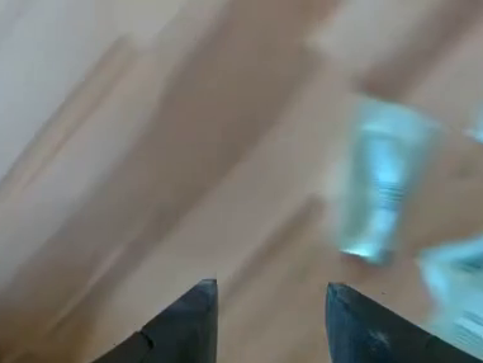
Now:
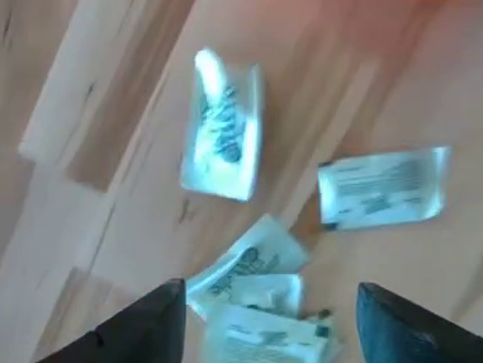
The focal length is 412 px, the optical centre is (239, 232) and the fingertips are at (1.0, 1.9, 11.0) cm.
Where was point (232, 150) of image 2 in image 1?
out of view
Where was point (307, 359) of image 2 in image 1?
out of view
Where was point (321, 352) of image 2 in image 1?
out of view
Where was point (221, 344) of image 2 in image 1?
[452, 332]
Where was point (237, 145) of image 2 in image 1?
out of view
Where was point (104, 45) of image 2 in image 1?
out of view
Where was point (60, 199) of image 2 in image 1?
[335, 110]
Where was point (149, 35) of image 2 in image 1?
out of view
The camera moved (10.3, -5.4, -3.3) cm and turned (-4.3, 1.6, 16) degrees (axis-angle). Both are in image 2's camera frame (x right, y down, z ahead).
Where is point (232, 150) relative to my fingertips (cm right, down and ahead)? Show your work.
Match in image 1: out of view, so can't triangulate
Depth ≈ 18.8 cm
Right of the camera = (x - centre x) * depth / focal length = (232 - 239) * 18.8 / 412 = -0.3 cm
Down from the camera = (y - centre y) * depth / focal length = (150 - 232) * 18.8 / 412 = -3.7 cm
Offset = (right, down, depth) - fingertips = (-0.3, -3.7, 18.8) - (1.0, 1.9, 11.0) = (-1.3, -5.6, 7.8) cm
Between the fingers? no
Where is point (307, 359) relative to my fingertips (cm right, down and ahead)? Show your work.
Match in image 1: out of view, so can't triangulate
Depth ≈ 21.3 cm
Right of the camera = (x - centre x) * depth / focal length = (307 - 239) * 21.3 / 412 = 3.5 cm
Down from the camera = (y - centre y) * depth / focal length = (359 - 232) * 21.3 / 412 = 6.6 cm
Offset = (right, down, depth) - fingertips = (3.5, 6.6, 21.3) - (1.0, 1.9, 11.0) = (2.5, 4.7, 10.3) cm
Between the fingers? no
